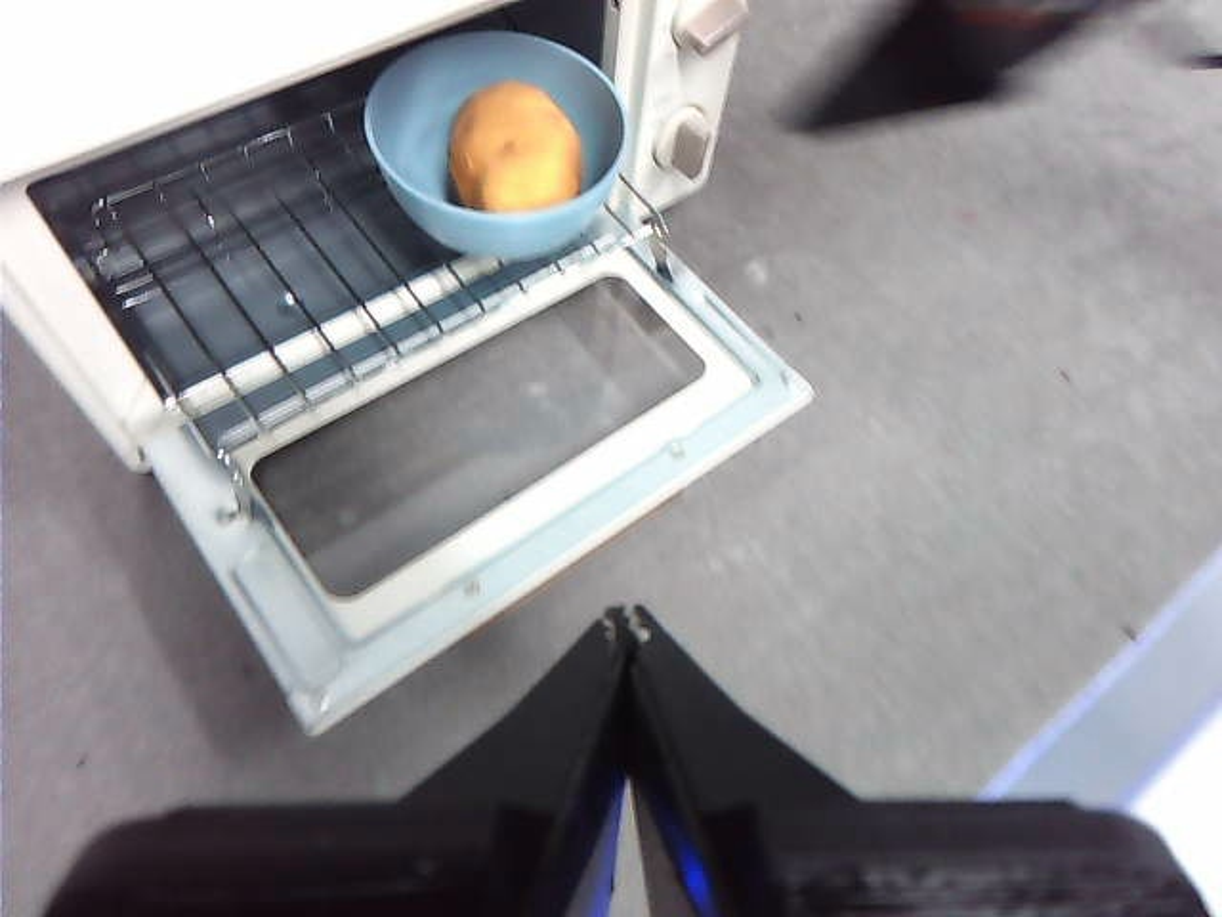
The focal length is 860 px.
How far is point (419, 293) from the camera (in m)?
0.457
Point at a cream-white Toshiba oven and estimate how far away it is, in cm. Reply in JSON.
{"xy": [392, 428], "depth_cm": 47.7}
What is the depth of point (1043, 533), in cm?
47.6
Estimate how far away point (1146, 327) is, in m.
0.559
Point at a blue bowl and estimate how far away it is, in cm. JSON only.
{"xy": [417, 96], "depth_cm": 42.0}
